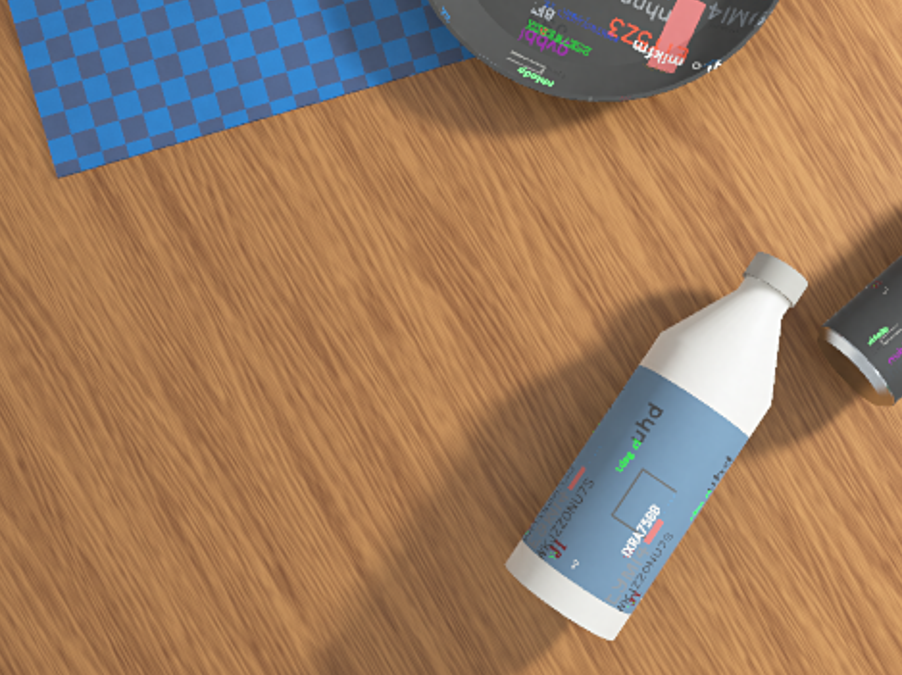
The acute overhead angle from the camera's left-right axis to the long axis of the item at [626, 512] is 56 deg.
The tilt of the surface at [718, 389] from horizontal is 7 deg.
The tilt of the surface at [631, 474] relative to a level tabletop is 14 deg.
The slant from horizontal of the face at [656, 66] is 27 deg.
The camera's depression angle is 83 deg.
